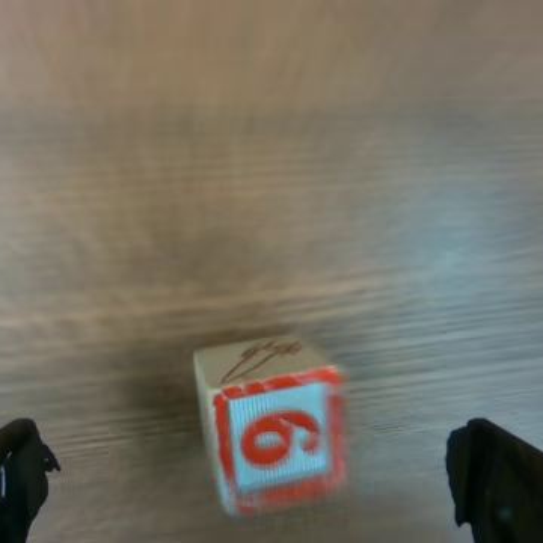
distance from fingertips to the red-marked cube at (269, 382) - 0.02 metres
